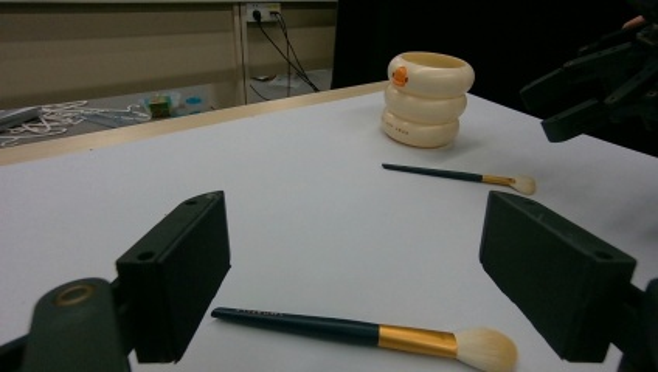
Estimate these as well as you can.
Q: Please tell me the depth of the surface at 455,93 as seen from the camera. Tell me briefly.
A: Estimated at 389 millimetres.
Q: What's the distance to the surface at 652,254 from the camera position? Tell me briefly.
A: It's roughly 292 millimetres from the lens.
Q: Which is further into the scene, the surface at 529,194 or the surface at 377,90? Tell me briefly.
A: The surface at 377,90 sits farther back.
Q: From the camera, how far is the surface at 247,151? Tell me briefly.
A: About 399 millimetres from the camera.
Q: What depth does the camera see the surface at 332,174 at? Tell me briefly.
A: 367 millimetres.
